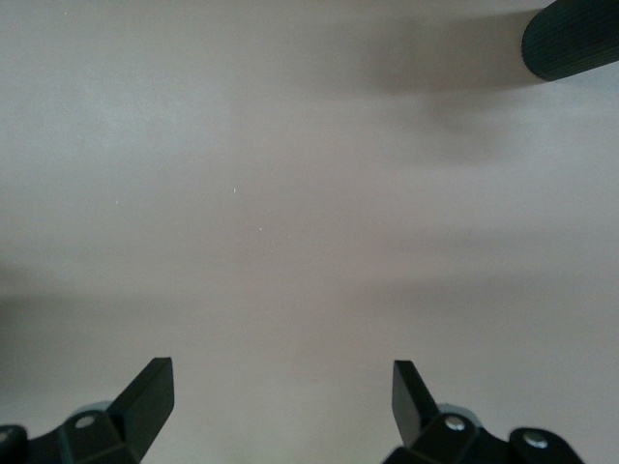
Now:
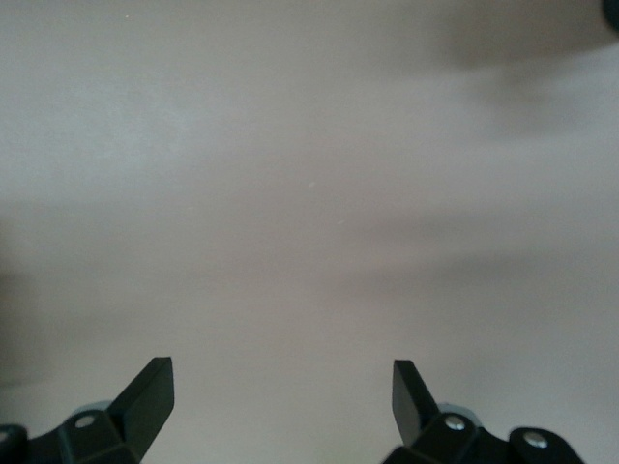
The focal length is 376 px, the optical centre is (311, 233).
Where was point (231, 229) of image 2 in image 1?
[154, 226]
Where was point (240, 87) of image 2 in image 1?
[170, 91]
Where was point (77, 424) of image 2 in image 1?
on the gripper
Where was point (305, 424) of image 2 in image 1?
[216, 422]
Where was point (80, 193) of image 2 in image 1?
[10, 178]
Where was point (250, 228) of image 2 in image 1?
[173, 227]
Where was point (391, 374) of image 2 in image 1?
[302, 381]
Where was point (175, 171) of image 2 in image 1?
[104, 165]
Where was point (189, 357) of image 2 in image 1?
[107, 345]
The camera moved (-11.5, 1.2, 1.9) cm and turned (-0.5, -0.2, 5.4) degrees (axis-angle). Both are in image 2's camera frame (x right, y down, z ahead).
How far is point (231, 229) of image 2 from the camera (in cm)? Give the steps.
Same point in image 1: (154, 226)
Lens distortion: small
With the camera's turn undone = (154, 226) rotated by (0.5, 0.2, -5.4) degrees = (155, 237)
Parallax in x = 155 - 231 = -76 px
Pixels from centre = 155 - 311 = -156 px
Depth = (focal length × move right - pixels from centre × move ahead) / parallax = (376 × (-11.5) - (-156) × 1.9) / (-76) = (-4324 - (-296.4)) / (-76) = -4027.6 / (-76) = 53.0 cm
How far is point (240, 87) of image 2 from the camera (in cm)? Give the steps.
Same point in image 1: (170, 91)
Lens distortion: small
With the camera's turn undone = (170, 91) rotated by (0.5, 0.2, -5.4) degrees = (158, 101)
Parallax in x = 158 - 240 = -82 px
Pixels from centre = 158 - 311 = -153 px
Depth = (focal length × move right - pixels from centre × move ahead) / parallax = (376 × (-11.5) - (-153) × 1.9) / (-82) = (-4324 - (-290.7)) / (-82) = -4033.3 / (-82) = 49.2 cm
